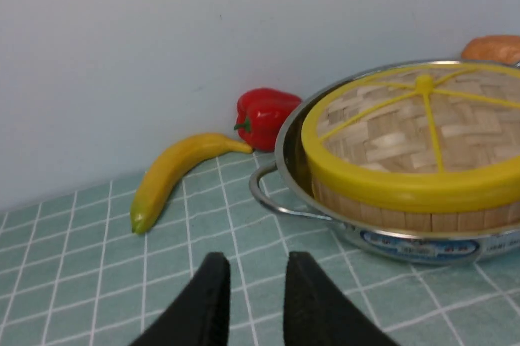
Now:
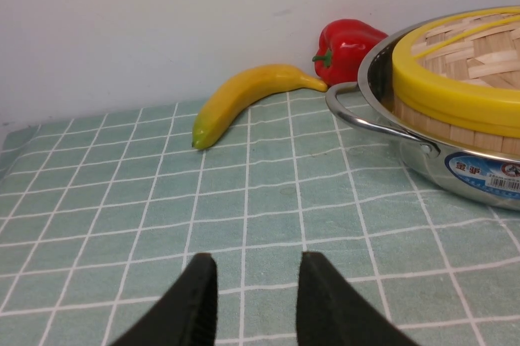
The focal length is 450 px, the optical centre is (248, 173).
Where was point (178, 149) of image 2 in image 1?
[120, 235]
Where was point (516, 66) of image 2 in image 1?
[404, 149]
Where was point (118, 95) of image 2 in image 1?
[50, 181]
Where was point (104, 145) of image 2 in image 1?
[44, 239]
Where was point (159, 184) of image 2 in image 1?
[106, 277]
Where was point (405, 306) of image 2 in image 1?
out of view
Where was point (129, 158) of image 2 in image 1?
[71, 251]
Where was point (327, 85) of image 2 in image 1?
[251, 148]
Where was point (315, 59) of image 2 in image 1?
[236, 127]
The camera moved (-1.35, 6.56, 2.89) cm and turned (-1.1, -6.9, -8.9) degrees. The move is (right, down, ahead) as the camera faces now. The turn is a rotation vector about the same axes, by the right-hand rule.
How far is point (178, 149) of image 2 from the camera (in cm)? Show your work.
Same point in image 1: (120, 235)
Lens distortion: small
With the camera's turn undone = (120, 235) rotated by (1.1, 6.9, 8.9) degrees = (170, 209)
Parallax in y = 209 - 149 = 60 px
Pixels from centre = 209 - 173 = 36 px
Depth = (focal length · move down - pixels from centre · move ahead) / parallax = (450 · 6.56 - 36 · 2.89) / 60 = (2952 - 104.04) / 60 = 2847.96 / 60 = 47.5 cm
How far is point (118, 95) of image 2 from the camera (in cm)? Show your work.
Same point in image 1: (50, 181)
Lens distortion: small
With the camera's turn undone = (50, 181) rotated by (1.1, 6.9, 8.9) degrees = (113, 147)
Parallax in y = 147 - 95 = 52 px
Pixels from centre = 147 - 173 = -26 px
Depth = (focal length · move down - pixels from centre · move ahead) / parallax = (450 · 6.56 - (-26) · 2.89) / 52 = (2952 - (-75.14)) / 52 = 3027.14 / 52 = 58.2 cm
